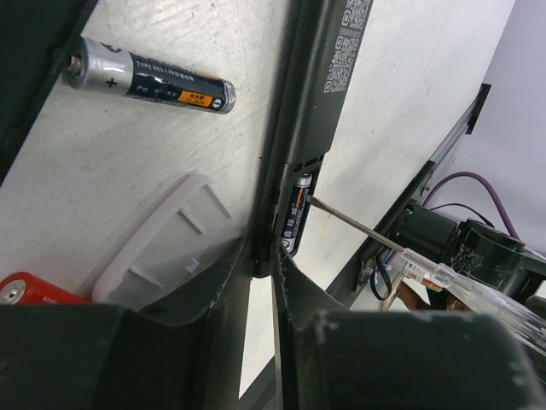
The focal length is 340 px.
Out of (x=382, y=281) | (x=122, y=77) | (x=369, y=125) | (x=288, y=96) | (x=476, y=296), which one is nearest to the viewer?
(x=122, y=77)

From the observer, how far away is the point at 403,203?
1.270ft

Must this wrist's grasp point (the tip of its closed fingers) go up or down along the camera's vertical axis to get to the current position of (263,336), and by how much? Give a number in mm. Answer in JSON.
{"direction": "down", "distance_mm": 70}

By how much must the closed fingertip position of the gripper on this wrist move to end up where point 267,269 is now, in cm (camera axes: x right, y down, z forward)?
(0.3, 1.2, 1.3)

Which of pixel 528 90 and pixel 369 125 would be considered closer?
pixel 369 125

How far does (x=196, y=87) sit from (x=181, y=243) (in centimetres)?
5.5

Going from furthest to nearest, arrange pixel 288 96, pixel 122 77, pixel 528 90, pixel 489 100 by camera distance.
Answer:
pixel 489 100
pixel 528 90
pixel 288 96
pixel 122 77

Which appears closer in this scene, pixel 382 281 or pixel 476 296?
pixel 476 296

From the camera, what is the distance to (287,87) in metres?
0.117

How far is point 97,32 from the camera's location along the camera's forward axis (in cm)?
6.8

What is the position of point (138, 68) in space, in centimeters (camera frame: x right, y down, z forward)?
(-2.8, -2.9, 6.9)

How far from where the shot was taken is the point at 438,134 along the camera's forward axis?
0.408 metres

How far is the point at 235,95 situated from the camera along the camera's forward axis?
9.5 cm

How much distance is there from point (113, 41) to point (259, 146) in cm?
6.6

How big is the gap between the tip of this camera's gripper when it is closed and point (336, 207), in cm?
9.7

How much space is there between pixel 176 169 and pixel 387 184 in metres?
0.253

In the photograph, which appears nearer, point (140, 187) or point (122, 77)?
point (122, 77)

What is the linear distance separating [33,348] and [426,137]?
0.389 metres

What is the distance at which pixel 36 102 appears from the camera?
0.061 m

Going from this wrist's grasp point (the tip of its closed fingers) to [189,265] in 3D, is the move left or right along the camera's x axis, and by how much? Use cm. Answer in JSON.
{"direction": "left", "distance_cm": 2.6}

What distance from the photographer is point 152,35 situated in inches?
3.03

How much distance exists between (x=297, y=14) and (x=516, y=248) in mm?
332

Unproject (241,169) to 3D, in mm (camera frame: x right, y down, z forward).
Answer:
(-11, -15, 126)

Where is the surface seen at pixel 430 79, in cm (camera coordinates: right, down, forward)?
(13.0, -10.6, 27.2)

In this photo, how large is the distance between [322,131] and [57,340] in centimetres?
11.9

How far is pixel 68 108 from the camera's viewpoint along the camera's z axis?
0.070 m

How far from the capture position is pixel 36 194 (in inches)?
2.85
